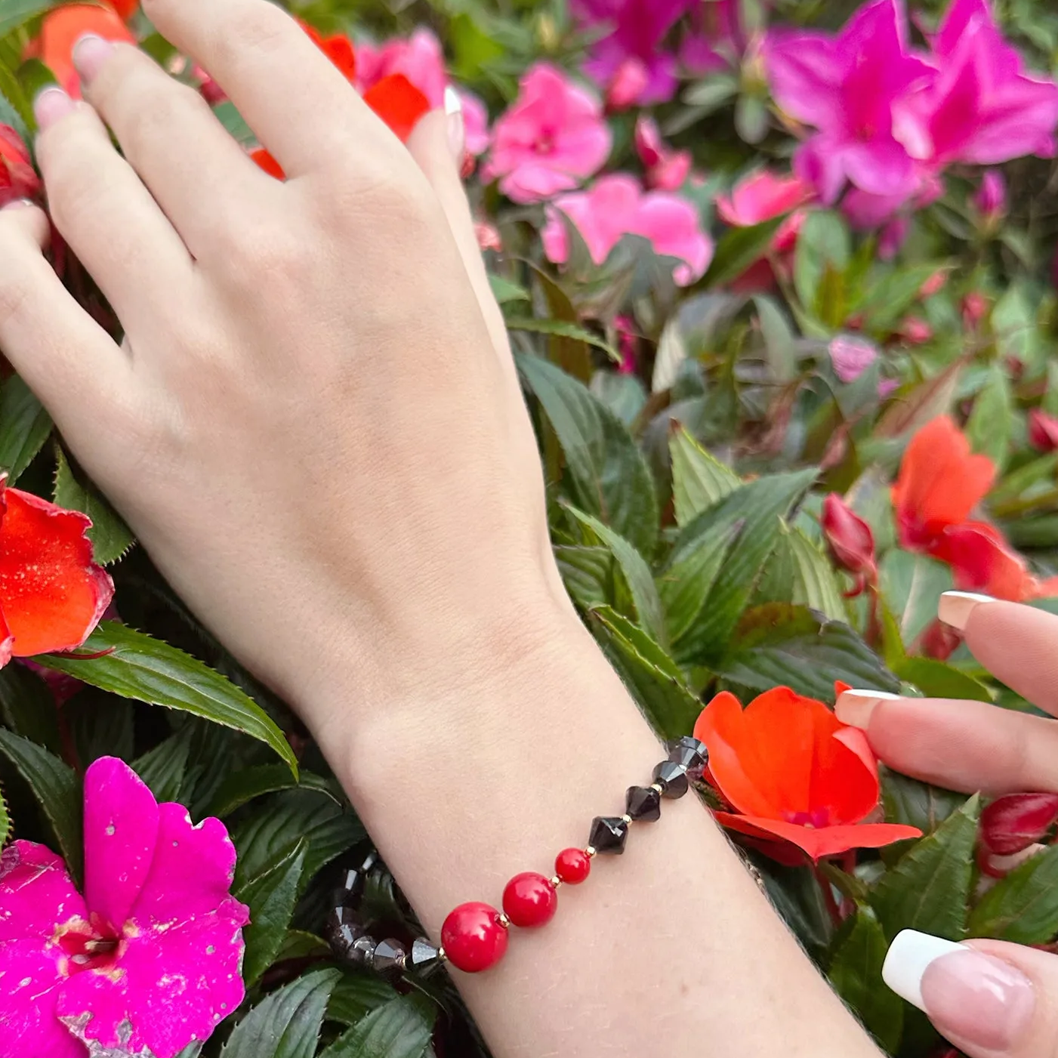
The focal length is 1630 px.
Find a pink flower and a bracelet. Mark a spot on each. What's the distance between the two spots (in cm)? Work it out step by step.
Pink flower: pixel (103, 950), depth ~ 29.4 cm
Bracelet: pixel (570, 866), depth ~ 29.4 cm
Difference in the image plane ~ 8.6 cm
Depth difference = 29.4 - 29.4 = 0.0 cm
Straight-line distance = sqrt(difference in the image plane**2 + depth difference**2) = sqrt(8.6**2 + 0.0**2) = 8.6 cm
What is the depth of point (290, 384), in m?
0.32
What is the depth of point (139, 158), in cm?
35.2
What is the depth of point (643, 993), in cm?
28.6
